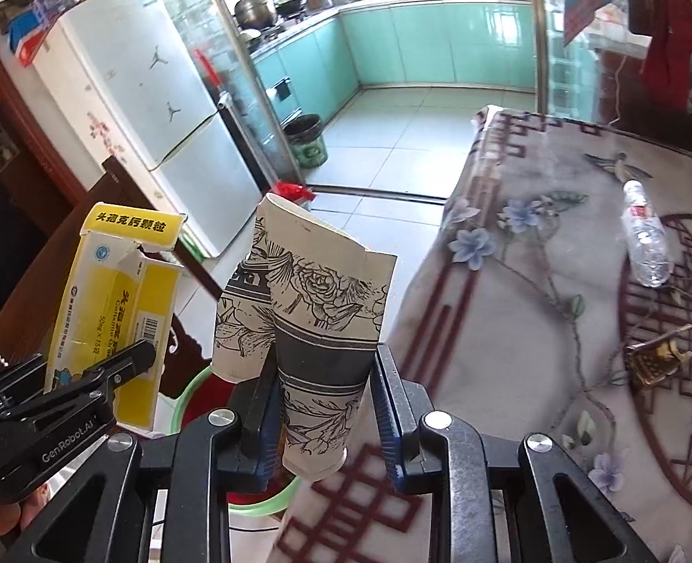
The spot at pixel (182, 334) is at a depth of 0.60 meters.
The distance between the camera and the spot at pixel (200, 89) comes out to 1.32 meters.
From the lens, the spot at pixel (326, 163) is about 1.98 meters away.
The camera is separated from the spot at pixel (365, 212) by 1.61 meters.
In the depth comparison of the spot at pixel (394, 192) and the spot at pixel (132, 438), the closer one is the spot at pixel (132, 438).
